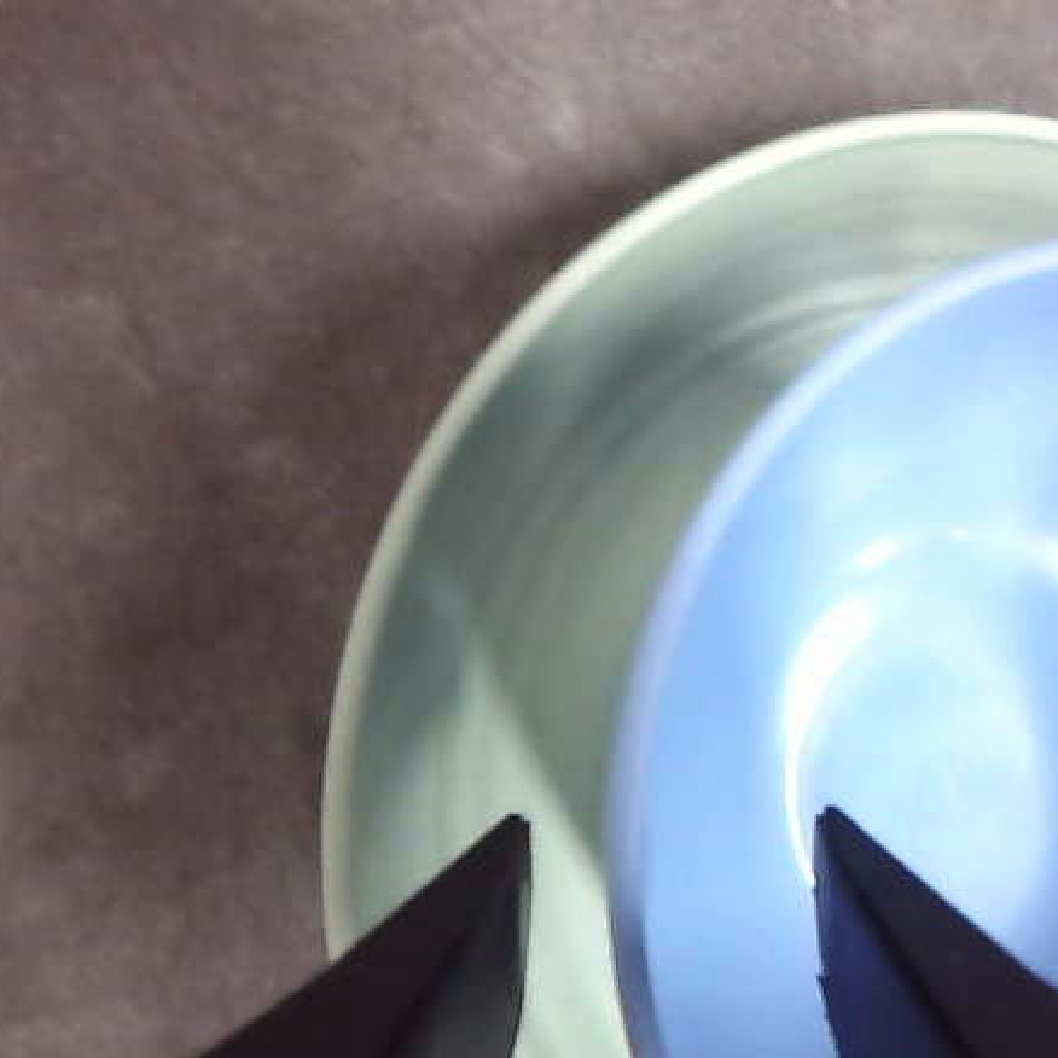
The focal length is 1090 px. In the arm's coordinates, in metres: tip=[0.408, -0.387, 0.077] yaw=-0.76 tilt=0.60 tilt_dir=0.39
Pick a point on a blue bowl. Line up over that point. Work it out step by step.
Blue bowl: pixel (1054, 590)
Going straight down, the gripper lands at: (655, 839)
Offset right in the image: about 0.070 m
Offset up in the image: about 0.038 m
Image right, in the arm's axes = (cos(yaw), sin(yaw)) = (cos(-0.76), sin(-0.76)) = (0.725, -0.689)
Image up, in the arm's axes = (-sin(yaw), cos(yaw)) = (0.689, 0.725)
Move = offset right * image right + offset up * image up = 0.070 * (0.725, -0.689) + 0.038 * (0.689, 0.725) = (0.077, -0.021) m
Target = tip + move = (0.408, -0.387) + (0.077, -0.021) = (0.485, -0.408) m
Distance to move = sqrt(0.077^2 + (-0.021)^2) = 0.080 m
Lined up to begin with (within 0.02 m)? 0.080 >= 0.02, so no
